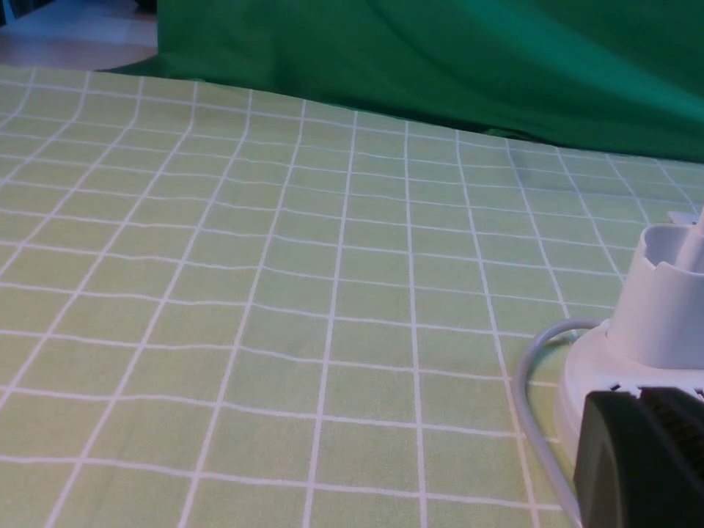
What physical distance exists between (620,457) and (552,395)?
26.2 cm

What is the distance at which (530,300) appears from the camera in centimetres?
41.9

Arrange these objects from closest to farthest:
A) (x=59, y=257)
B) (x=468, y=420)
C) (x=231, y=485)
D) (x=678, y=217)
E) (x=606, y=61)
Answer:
(x=231, y=485) < (x=468, y=420) < (x=59, y=257) < (x=678, y=217) < (x=606, y=61)

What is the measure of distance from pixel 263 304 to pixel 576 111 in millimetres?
373

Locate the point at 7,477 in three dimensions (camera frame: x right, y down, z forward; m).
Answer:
(-0.143, 0.089, 0.284)

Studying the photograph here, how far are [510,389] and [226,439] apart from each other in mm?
147

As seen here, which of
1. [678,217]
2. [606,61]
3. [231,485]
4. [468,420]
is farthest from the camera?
[606,61]

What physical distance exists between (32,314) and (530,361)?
274 millimetres

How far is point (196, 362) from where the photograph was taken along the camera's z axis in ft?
1.143

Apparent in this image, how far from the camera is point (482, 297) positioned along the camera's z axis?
1.367 ft

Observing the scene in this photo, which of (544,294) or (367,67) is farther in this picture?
(367,67)

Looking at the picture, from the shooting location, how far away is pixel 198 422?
0.315 m

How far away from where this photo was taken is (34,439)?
301mm

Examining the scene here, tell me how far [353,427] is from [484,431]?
0.064 metres

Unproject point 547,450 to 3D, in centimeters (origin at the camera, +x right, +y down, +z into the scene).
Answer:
(9.2, 8.8, 30.8)

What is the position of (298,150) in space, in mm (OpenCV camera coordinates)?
(-45, -97, 569)

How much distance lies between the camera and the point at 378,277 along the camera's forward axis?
426 millimetres

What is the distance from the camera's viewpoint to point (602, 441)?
10.3cm

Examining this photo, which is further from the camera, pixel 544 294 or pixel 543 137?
pixel 543 137

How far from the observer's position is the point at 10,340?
1.158ft

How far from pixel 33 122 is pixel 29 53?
0.719ft

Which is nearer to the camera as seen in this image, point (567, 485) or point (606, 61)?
point (567, 485)

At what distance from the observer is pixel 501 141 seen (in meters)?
0.612
